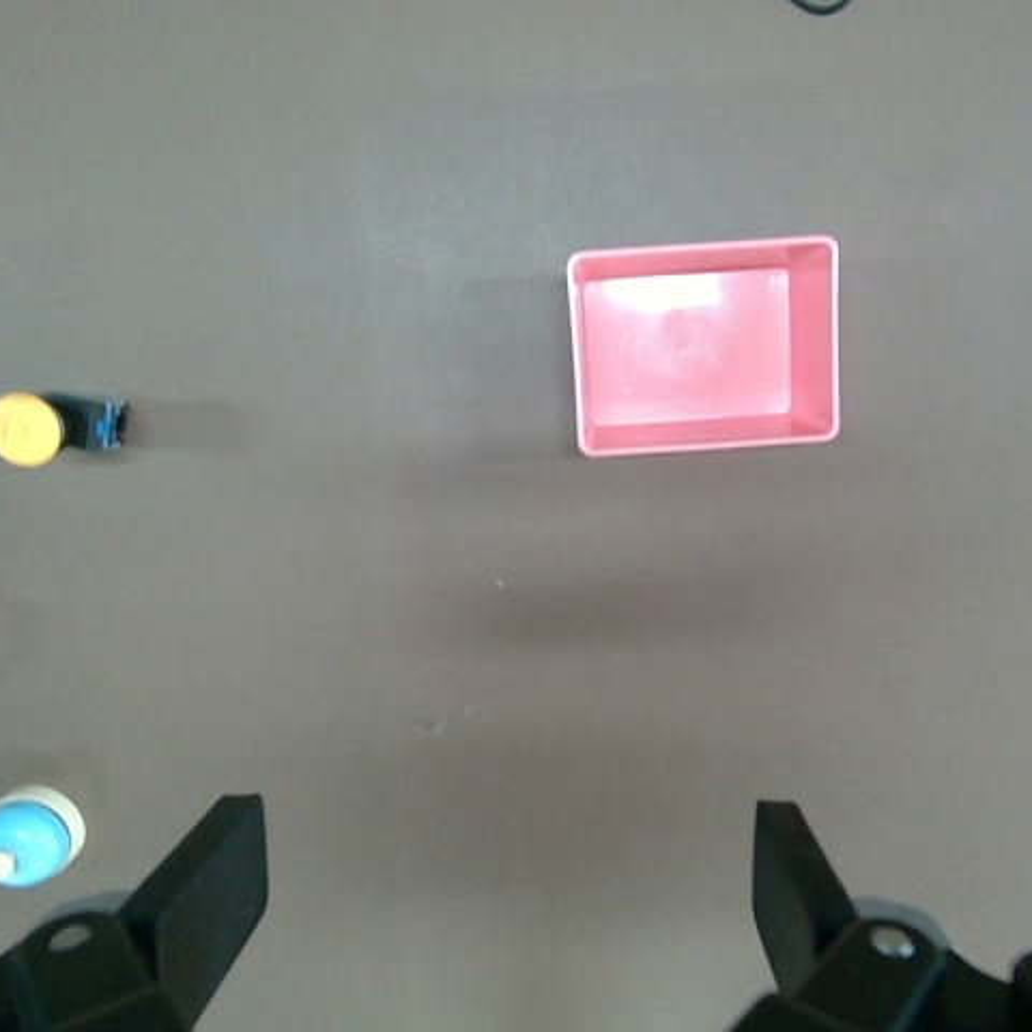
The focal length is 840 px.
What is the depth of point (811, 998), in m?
0.093
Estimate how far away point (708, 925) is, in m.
0.599
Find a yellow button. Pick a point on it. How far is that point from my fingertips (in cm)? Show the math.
Where the fingertips would meet: at (518, 822), depth ≈ 16.4 cm
Yellow button: at (24, 431), depth ≈ 44.8 cm
Forward = object depth − fingertip depth = 44.8 − 16.4 = 28.4 cm
Right of the fingertips ≈ -28.7 cm
Down from the fingertips ≈ -10.8 cm
Total distance = √(forward² + right² + down²) = √(28.4² + (-28.7)² + (-10.8)²) = 41.8 cm
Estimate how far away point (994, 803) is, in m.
0.582
